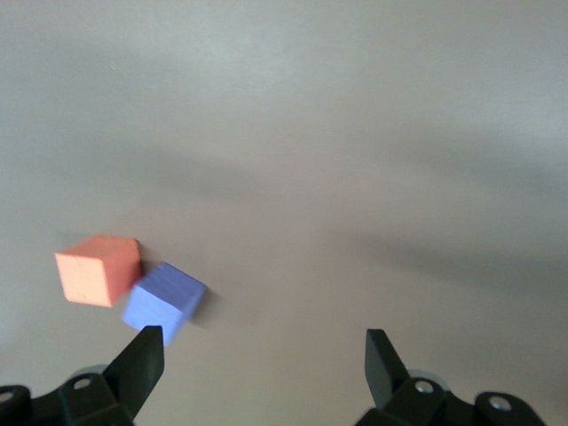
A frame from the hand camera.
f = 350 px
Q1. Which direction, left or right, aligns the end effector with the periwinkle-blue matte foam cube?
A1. left

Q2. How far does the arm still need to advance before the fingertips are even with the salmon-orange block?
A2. 0.209 m

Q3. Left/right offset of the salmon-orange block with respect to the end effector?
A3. left: 0.195 m

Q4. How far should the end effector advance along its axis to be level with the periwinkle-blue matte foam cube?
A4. 0.210 m

